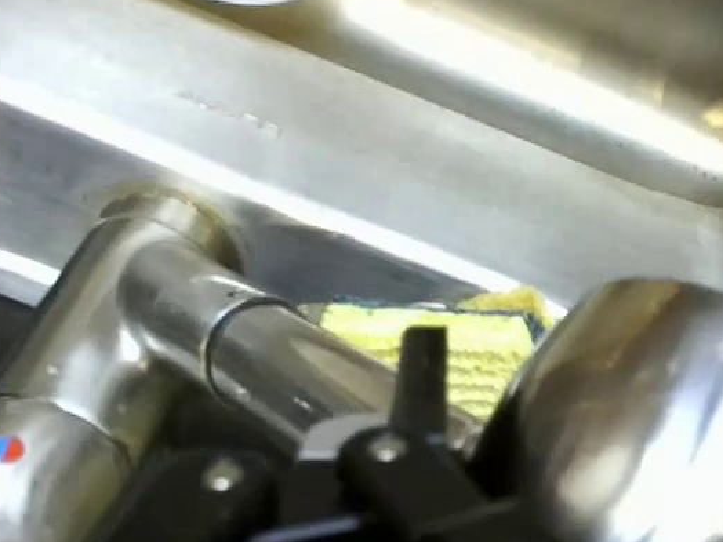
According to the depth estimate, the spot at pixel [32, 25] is 38.1 cm from the camera.
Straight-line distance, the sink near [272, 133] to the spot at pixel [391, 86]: 6.9 cm.
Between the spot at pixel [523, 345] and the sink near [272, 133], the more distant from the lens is the sink near [272, 133].
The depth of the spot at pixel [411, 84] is 42.2 cm.
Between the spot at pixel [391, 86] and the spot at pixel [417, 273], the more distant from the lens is the spot at pixel [391, 86].
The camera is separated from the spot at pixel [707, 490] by 13.4 cm.
